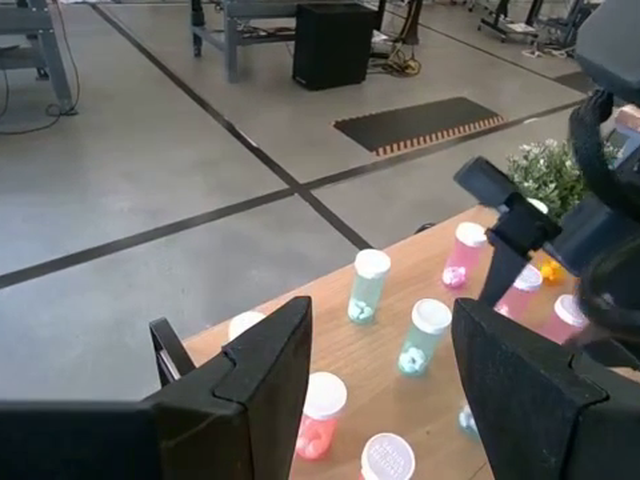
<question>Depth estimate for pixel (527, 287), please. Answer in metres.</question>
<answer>Its depth is about 0.33m.</answer>
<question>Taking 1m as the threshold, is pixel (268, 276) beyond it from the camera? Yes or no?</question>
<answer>yes</answer>
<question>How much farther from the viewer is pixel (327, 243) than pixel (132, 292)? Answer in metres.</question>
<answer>Close to 0.33m.</answer>
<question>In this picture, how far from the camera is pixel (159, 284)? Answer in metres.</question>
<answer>Maybe 1.71m.</answer>
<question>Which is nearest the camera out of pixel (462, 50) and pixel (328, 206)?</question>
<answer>Pixel (328, 206), by the look of it.</answer>
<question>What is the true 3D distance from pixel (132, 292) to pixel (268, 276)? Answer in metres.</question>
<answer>About 0.51m.</answer>
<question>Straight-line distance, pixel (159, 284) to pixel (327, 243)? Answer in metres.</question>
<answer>Around 0.73m.</answer>
